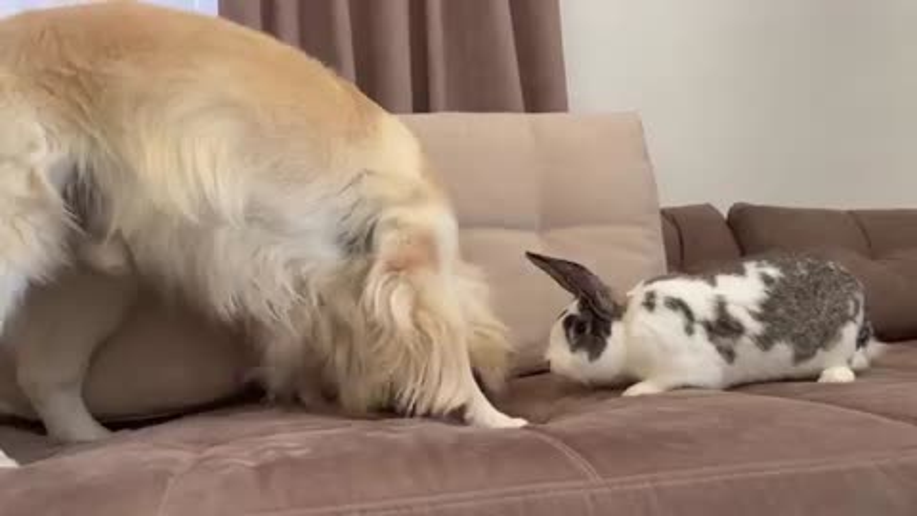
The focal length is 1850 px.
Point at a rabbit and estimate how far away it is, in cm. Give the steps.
Location: (713, 325)
Opposite edges: (553, 333), (866, 322)
Apparent size = √((866 − 553)² + (333 − 322)²) = 313 px
Physical size ≈ 39.0 cm
Distance = focal length × physical size ÷ apparent size = 1850 × 39.0 ÷ 313 = 230.5 cm
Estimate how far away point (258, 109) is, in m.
2.121
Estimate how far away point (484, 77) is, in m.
2.971
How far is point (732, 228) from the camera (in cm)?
288.7
